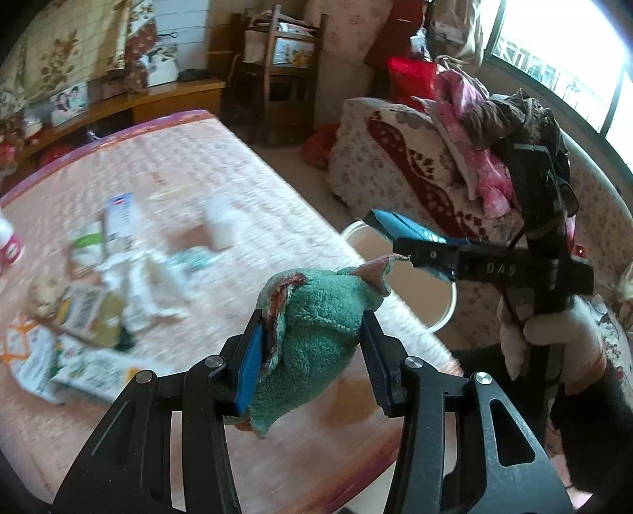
<question>At which pixel can you see the crumpled green cloth, and how far away, in meters? Write "null" for anything that's not in the picture.</question>
<answer>column 317, row 312, 0.11 m</answer>
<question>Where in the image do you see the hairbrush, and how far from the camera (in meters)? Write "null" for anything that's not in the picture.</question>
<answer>null</answer>
<question>Where in the image do you see a wooden chair, and how far from the camera (in meters)? Write "null" for anything that's not in the picture.</question>
<answer>column 277, row 75, 1.09 m</answer>
